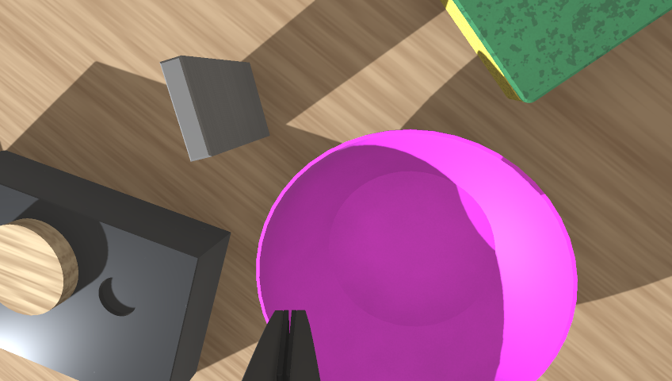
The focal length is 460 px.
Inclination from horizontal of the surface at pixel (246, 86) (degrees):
90
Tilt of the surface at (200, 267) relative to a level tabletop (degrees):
90
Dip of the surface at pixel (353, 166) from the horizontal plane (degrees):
52
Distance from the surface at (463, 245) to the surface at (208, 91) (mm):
141
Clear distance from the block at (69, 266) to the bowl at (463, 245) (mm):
32
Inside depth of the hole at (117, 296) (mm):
3
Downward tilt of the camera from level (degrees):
73
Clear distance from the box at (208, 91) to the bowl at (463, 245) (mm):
27
